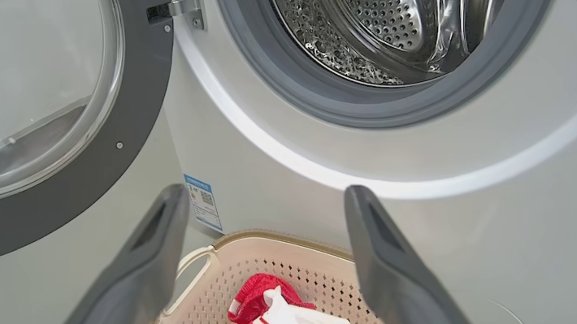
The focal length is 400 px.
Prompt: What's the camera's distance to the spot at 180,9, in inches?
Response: 17 inches

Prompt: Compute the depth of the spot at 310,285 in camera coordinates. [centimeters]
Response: 53 centimeters

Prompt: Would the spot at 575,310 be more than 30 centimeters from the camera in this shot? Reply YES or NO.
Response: YES

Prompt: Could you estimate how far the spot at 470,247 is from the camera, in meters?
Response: 0.41 meters

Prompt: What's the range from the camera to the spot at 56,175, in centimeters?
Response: 38 centimeters

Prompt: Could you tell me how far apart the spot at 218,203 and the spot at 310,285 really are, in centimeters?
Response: 19 centimeters

